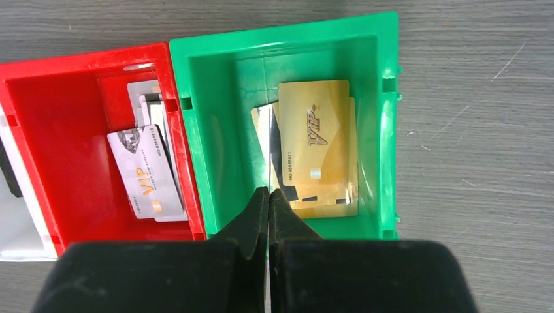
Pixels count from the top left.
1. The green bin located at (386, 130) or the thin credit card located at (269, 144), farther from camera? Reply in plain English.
The farther one is the thin credit card.
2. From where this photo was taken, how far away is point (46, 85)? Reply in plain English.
Point (46, 85) sits about 7.7 inches away.
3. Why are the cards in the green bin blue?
The cards in the green bin aren't blue; they are mostly gold.
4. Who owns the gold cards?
Can't tell from the photo
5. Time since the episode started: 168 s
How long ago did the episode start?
The episode started 168 s ago.
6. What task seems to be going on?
Sorting cards into bins
